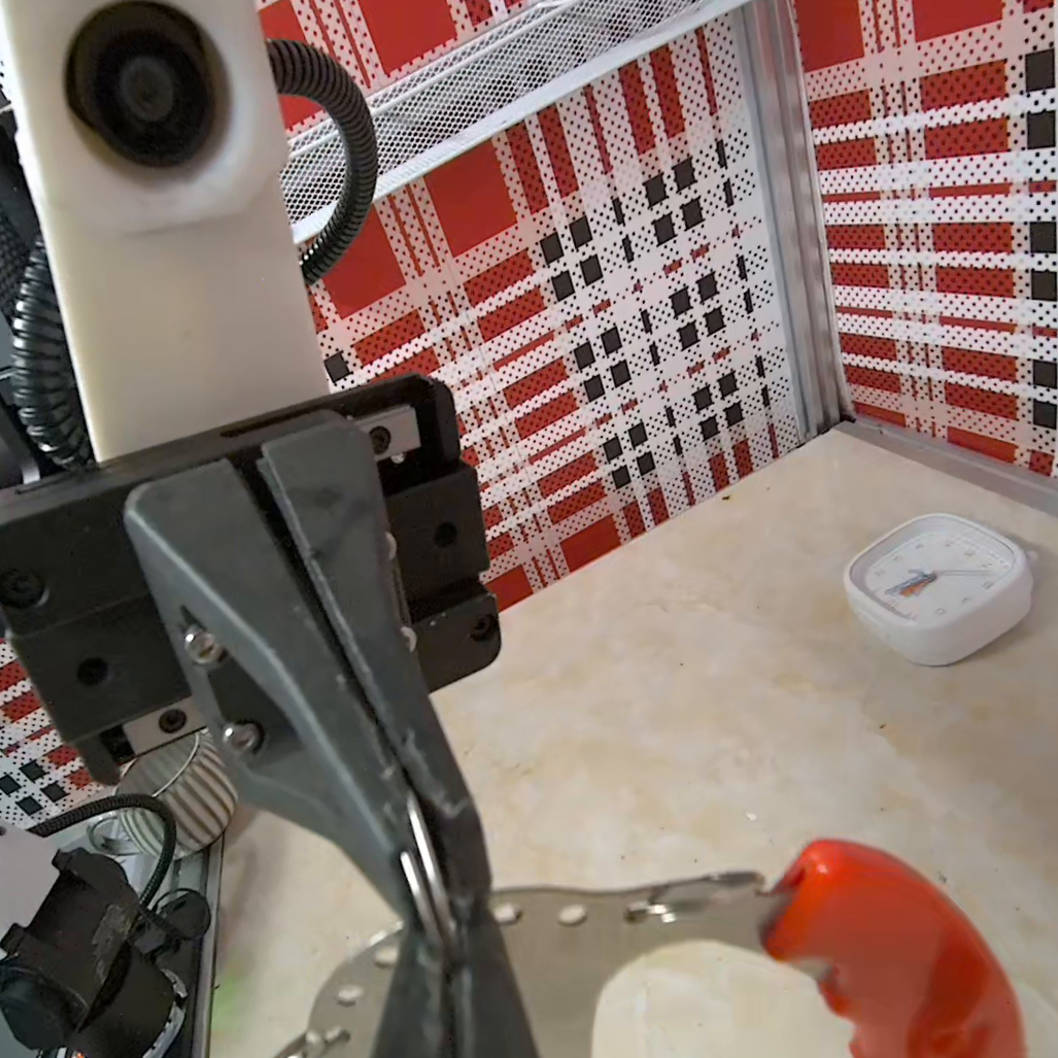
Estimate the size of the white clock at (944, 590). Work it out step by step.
True span ≈ 9.6 cm
Endpoints: (901, 525), (982, 646)
Apparent span = √((982 − 901)² + (646 − 525)²) = 146 px
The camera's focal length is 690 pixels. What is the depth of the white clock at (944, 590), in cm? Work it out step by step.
Depth = focal length × true span / apparent span = 690 × 9.6 / 146 = 45.4 cm
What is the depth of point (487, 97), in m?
0.551
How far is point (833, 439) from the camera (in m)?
0.705
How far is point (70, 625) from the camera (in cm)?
13.3
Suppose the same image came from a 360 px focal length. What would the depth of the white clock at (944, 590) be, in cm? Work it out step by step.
Depth = focal length × true span / apparent span = 360 × 9.6 / 146 = 23.7 cm
